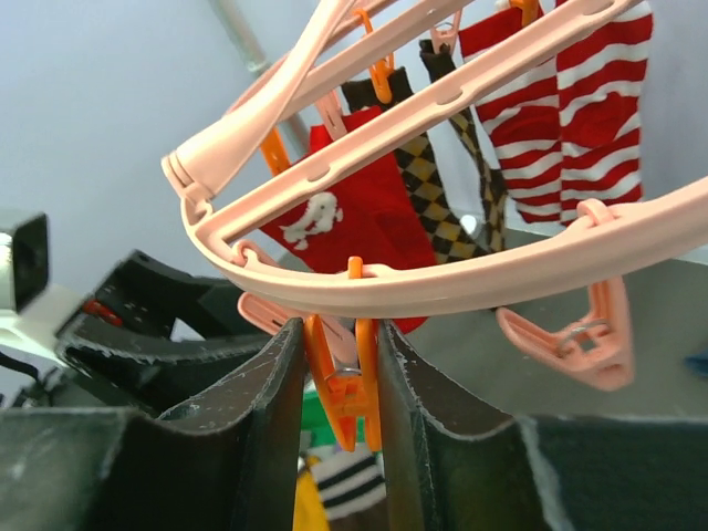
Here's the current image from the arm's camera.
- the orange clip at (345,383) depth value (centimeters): 14.6
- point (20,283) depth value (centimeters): 20.2
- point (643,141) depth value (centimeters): 47.6
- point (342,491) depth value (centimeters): 43.5
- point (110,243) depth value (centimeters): 69.7
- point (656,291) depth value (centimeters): 48.9
